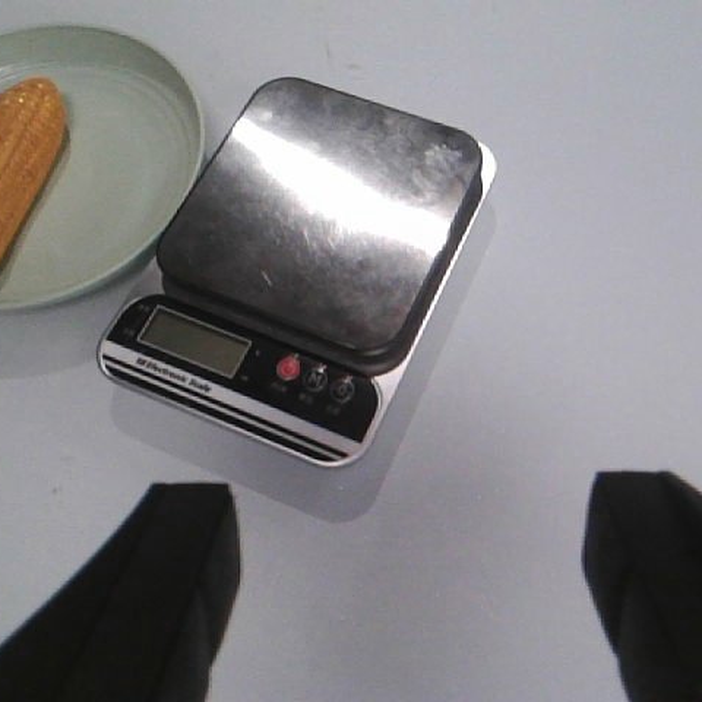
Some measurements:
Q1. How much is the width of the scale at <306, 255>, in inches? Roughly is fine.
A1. Somewhere near 6 in.

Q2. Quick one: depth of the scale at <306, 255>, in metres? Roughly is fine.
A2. Maybe 0.37 m.

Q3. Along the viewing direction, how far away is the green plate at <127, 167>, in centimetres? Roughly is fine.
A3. That's 43 cm.

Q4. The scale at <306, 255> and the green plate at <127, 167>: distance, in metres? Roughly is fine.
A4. Just about 0.14 m.

